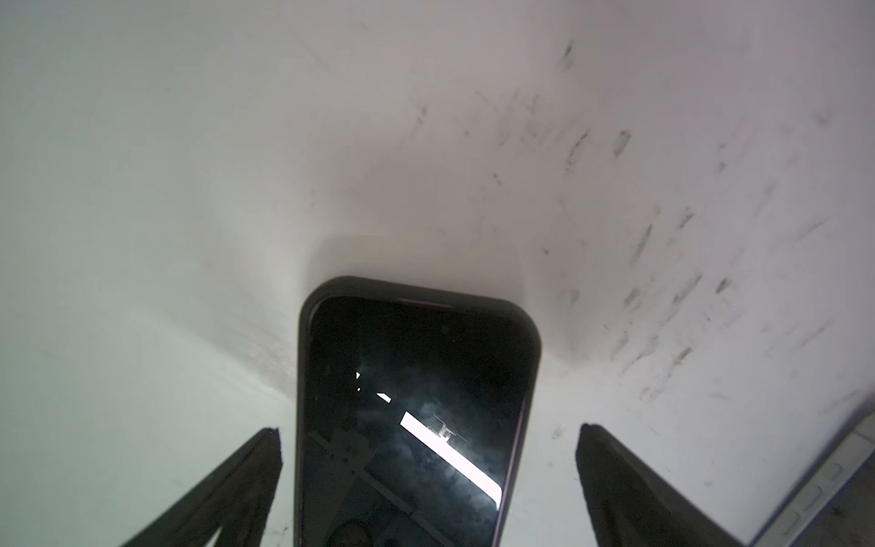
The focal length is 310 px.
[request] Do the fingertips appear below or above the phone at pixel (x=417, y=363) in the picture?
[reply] below
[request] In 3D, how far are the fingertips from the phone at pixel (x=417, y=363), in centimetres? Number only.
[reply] 2.3
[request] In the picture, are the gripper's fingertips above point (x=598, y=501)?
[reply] yes
